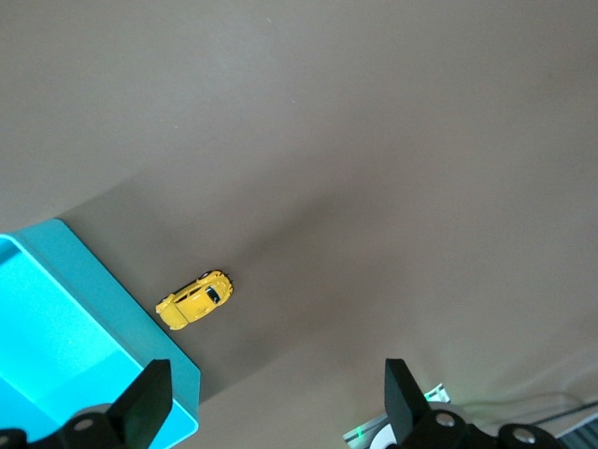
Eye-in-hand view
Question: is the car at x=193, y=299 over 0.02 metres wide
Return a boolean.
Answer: true

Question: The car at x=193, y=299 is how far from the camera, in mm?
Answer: 470 millimetres

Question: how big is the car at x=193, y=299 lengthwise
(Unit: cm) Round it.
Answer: 10 centimetres

